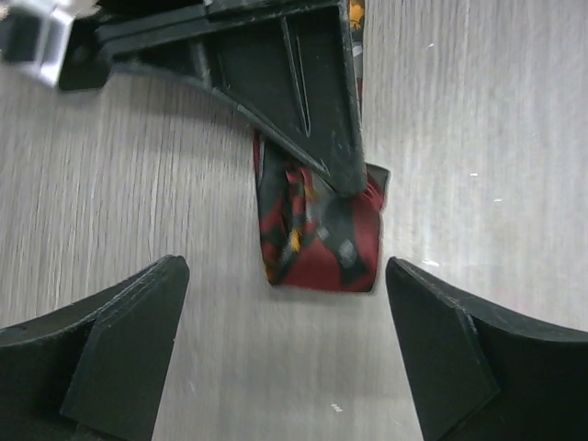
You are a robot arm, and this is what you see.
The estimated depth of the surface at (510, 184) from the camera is 19.2 cm.
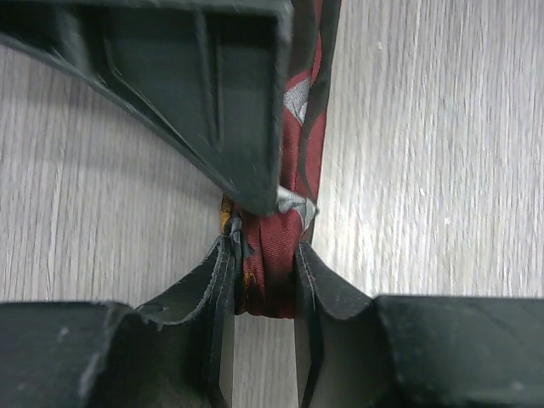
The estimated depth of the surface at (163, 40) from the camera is 9.7 cm.
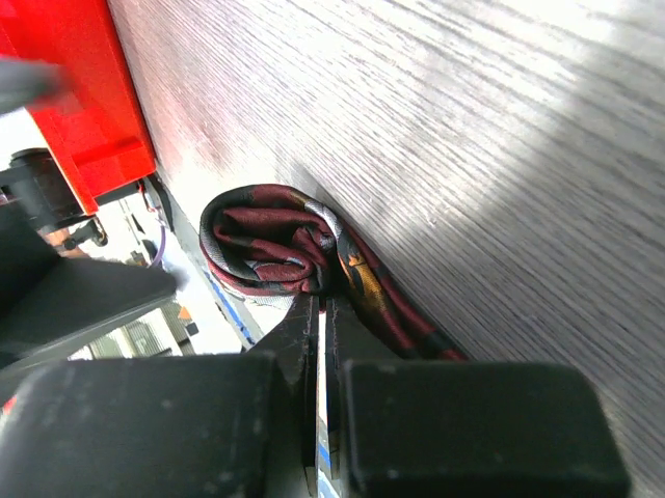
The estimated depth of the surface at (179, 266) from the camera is 53.9 cm.
